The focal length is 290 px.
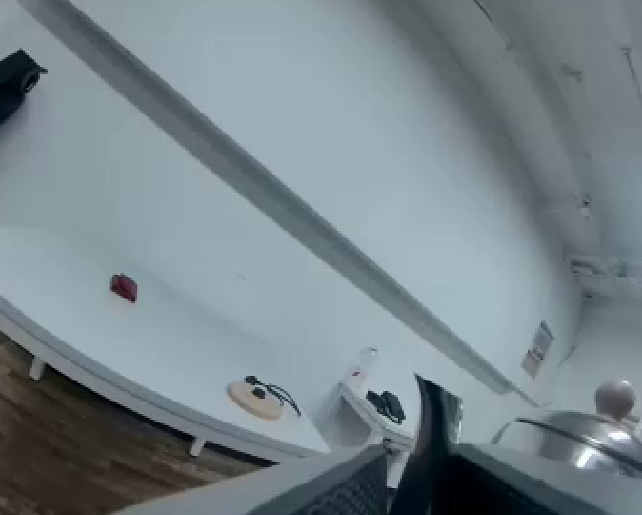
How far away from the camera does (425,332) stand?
1.926m

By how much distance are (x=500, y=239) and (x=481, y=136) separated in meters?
0.811

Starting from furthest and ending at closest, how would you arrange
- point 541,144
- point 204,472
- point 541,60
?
point 541,144, point 541,60, point 204,472

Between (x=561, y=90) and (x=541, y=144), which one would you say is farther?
(x=541, y=144)

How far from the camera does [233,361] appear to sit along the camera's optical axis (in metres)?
0.974

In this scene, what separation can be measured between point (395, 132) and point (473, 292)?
1227mm

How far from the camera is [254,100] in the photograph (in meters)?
1.410

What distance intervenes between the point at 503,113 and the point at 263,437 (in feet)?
8.234

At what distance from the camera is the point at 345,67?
1.541 m

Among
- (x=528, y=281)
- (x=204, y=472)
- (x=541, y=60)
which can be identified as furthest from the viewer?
(x=528, y=281)

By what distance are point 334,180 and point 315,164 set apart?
0.123 metres

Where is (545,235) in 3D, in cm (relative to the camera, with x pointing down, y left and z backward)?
(-29.4, -205.9, -217.0)

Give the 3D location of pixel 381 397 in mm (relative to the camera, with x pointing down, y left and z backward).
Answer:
(820, -320, -1539)

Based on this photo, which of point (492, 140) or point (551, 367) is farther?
point (551, 367)

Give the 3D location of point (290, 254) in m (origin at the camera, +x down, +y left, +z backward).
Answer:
(-0.016, 0.165, -1.635)

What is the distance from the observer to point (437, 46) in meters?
1.722

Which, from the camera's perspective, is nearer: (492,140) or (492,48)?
(492,48)

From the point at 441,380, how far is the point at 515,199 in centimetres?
164.7

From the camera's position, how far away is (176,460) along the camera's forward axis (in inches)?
50.85

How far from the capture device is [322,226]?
167.7 centimetres

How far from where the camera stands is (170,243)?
1459mm

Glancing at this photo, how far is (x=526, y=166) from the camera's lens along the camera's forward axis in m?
2.037

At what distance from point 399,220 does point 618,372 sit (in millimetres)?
2936
